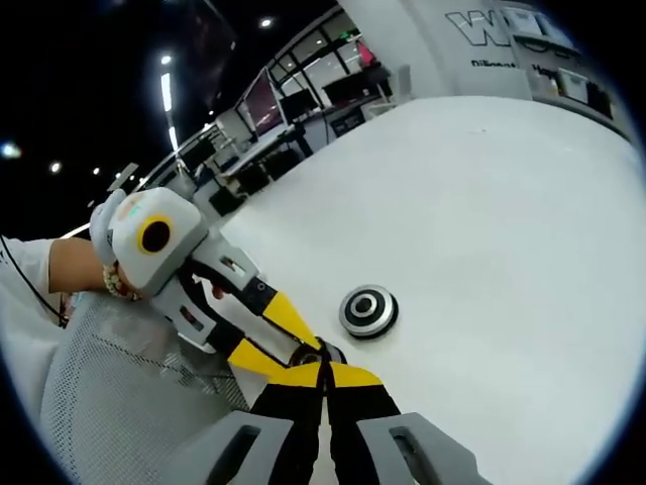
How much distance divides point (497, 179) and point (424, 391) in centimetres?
25.1

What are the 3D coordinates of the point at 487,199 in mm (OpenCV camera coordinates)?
(178, -62, 182)

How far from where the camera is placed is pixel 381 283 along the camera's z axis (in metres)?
0.18

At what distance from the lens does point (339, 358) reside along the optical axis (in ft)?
0.46

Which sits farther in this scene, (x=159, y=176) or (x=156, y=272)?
(x=159, y=176)

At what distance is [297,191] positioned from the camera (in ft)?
1.38

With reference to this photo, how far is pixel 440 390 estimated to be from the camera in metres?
0.10

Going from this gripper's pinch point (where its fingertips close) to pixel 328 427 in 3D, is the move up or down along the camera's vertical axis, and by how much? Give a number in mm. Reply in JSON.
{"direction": "down", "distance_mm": 60}

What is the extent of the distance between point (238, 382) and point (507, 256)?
27.5 cm

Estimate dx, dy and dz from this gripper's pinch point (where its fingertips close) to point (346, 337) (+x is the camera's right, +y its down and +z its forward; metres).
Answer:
(0.012, 0.005, 0.037)

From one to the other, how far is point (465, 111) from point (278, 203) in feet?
1.77

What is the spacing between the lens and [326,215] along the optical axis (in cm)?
30.1

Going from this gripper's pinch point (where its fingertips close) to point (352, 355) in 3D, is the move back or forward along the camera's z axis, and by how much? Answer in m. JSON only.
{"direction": "forward", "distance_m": 0.024}

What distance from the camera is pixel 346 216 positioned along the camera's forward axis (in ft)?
0.91

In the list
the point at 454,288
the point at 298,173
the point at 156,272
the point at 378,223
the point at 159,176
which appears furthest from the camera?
the point at 159,176

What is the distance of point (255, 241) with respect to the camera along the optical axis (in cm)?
35.3

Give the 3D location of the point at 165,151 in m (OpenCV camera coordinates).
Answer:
(-3.007, -1.946, 2.795)

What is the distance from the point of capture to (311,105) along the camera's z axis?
6.497 feet

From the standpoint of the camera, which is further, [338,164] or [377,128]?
[377,128]

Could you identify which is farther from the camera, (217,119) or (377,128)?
(217,119)

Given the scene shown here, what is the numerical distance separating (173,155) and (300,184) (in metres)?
4.09

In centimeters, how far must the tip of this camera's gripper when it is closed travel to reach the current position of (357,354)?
3.3

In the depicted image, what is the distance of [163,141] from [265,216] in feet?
13.55

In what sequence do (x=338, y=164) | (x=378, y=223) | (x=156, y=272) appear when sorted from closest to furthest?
(x=156, y=272), (x=378, y=223), (x=338, y=164)

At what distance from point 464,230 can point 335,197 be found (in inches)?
8.05

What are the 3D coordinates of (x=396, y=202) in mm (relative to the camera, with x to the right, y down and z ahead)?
(87, -65, 250)

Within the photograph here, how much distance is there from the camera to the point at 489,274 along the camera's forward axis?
0.444ft
